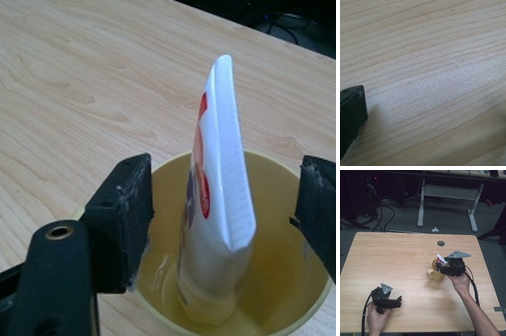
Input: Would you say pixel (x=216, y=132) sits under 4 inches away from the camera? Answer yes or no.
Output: Yes.
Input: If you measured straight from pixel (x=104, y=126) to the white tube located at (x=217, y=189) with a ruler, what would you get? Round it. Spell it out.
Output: Ten inches.
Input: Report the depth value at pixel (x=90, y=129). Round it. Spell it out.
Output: Twelve inches.
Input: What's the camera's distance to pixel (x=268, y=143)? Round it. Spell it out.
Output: Eleven inches.
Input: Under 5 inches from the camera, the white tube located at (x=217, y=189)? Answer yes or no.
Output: Yes.
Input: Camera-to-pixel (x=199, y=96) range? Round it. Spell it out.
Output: Thirteen inches.
